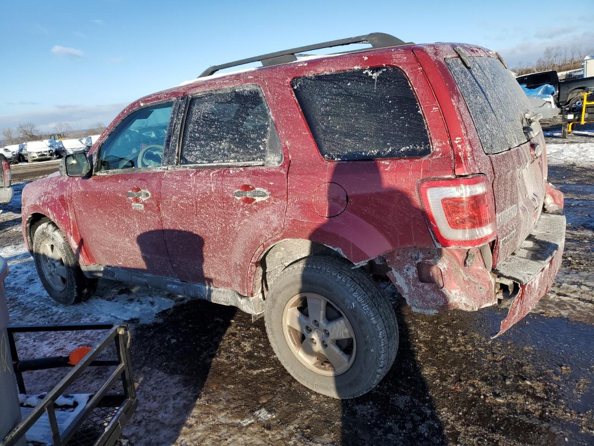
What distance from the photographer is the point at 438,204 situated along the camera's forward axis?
7.11 feet

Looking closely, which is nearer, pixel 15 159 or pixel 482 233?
pixel 482 233

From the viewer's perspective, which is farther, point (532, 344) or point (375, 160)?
point (532, 344)

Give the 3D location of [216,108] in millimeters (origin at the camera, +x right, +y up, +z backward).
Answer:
(-572, 811, -3053)

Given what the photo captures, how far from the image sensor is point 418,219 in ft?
7.34

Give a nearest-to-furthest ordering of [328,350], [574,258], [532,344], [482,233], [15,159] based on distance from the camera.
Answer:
[482,233], [328,350], [532,344], [574,258], [15,159]

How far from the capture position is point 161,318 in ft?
13.1

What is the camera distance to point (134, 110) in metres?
3.59

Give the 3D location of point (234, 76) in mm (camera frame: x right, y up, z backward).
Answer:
(-429, 995, -2947)

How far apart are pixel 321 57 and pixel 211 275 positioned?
5.47ft

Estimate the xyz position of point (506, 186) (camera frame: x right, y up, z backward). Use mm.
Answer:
(1168, 206, -2416)

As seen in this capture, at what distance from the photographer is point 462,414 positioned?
8.14 feet

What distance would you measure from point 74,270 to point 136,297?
672mm

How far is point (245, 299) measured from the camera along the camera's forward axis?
296 cm

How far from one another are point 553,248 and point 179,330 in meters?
2.92

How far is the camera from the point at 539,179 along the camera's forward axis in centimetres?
313

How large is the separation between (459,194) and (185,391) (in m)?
2.13

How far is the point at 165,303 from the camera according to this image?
4.31 metres

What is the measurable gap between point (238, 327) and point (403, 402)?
1612mm

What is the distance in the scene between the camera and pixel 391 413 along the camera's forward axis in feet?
8.26

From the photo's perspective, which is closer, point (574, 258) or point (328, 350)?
point (328, 350)

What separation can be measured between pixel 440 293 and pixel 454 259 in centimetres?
20

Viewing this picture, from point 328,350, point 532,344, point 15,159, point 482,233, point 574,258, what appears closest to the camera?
point 482,233
